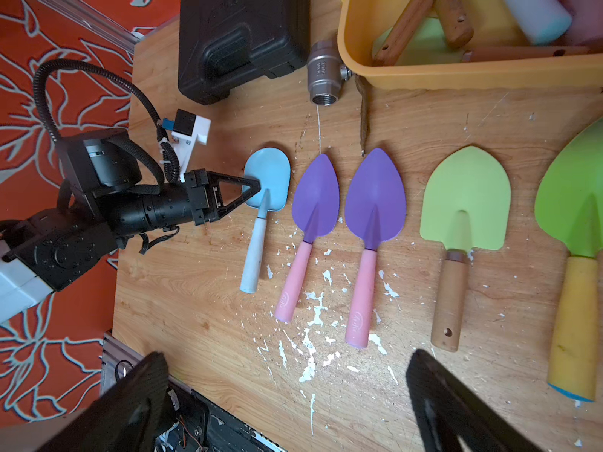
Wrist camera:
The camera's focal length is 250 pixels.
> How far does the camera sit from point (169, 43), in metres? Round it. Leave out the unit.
0.55
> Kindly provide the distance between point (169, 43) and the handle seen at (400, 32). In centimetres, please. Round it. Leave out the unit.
53
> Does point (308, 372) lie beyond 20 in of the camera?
no
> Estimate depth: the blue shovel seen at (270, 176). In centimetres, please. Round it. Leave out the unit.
39
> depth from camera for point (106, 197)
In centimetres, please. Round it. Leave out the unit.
30
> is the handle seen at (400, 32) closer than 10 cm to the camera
no
